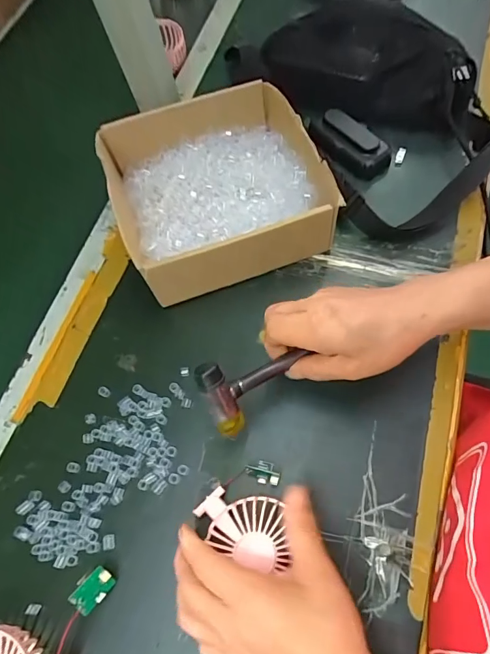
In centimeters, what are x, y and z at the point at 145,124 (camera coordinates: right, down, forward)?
(-10.6, -21.7, 47.5)

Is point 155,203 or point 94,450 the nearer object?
point 94,450

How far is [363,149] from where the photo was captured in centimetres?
47.5

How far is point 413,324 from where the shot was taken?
29.1cm

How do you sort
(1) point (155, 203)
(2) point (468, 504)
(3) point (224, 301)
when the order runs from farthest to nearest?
1. (1) point (155, 203)
2. (3) point (224, 301)
3. (2) point (468, 504)

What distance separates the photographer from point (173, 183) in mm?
483

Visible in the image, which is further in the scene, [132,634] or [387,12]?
[387,12]

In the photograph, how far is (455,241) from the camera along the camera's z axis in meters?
0.434

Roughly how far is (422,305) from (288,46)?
1.243ft

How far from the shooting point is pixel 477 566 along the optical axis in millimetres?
226

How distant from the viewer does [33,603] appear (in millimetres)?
327

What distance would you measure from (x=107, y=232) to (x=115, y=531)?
1.064 ft

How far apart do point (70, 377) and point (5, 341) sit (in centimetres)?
42.6

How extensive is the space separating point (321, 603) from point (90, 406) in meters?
0.273

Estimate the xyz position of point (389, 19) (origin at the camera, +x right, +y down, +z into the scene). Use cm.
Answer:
(16.7, -34.6, 48.6)

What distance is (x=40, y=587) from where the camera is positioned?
0.333 meters

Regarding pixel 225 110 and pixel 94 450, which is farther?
pixel 225 110

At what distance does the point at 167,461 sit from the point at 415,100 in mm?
487

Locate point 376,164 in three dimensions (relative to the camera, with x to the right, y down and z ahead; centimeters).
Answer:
(15.4, -18.7, 48.1)

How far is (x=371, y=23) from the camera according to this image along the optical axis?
484 mm

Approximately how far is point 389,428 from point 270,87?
0.385 metres

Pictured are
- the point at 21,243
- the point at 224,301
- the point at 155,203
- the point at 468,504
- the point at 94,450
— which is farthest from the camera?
the point at 21,243

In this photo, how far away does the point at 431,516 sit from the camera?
31.5 centimetres
